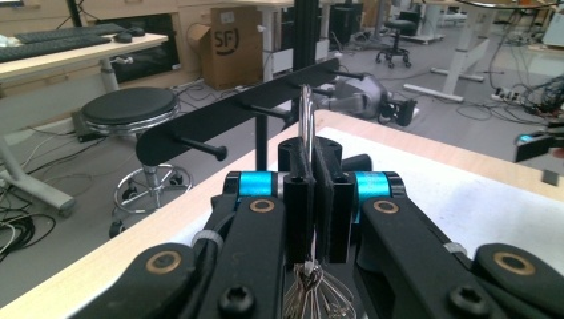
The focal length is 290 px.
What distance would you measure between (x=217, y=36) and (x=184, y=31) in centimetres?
35.0

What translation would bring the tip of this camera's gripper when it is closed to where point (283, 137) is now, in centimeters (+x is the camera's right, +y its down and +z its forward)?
(-0.6, -5.1, 46.6)

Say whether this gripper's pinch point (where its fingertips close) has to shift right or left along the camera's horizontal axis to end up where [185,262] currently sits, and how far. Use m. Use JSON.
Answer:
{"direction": "left", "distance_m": 0.028}

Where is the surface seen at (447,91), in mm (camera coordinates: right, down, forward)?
(1388, -575, 2408)

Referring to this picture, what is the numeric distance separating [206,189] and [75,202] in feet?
3.814

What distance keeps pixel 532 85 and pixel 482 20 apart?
0.873 metres

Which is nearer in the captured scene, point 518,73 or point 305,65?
point 305,65

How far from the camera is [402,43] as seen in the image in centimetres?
408.1

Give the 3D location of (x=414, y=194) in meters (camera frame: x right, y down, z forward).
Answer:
(0.193, 0.052, 0.421)

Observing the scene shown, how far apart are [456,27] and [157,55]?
4.906 m

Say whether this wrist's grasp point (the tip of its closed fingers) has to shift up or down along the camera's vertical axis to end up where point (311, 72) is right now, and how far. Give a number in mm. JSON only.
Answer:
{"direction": "up", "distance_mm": 94}

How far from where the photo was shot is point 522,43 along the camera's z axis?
3636 millimetres

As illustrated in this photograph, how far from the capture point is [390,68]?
3.096m

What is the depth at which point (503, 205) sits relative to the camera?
1.319 ft

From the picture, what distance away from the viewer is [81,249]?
1.104 meters

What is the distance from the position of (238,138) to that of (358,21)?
3137 mm

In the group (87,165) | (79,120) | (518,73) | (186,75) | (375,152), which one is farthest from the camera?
(518,73)

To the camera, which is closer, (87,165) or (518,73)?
(87,165)

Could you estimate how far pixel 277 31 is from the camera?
2.167 m

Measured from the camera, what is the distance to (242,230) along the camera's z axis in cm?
6.4

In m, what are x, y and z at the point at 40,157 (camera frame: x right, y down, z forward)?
(-1.367, -0.011, 1.619)

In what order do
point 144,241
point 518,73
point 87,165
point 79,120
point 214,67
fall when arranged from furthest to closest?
point 518,73
point 214,67
point 79,120
point 87,165
point 144,241

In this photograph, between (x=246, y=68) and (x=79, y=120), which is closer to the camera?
(x=79, y=120)

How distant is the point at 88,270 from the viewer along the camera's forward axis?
324 millimetres

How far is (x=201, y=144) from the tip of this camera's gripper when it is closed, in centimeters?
8.6

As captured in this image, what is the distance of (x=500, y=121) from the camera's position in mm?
2072

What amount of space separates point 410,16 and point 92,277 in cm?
446.1
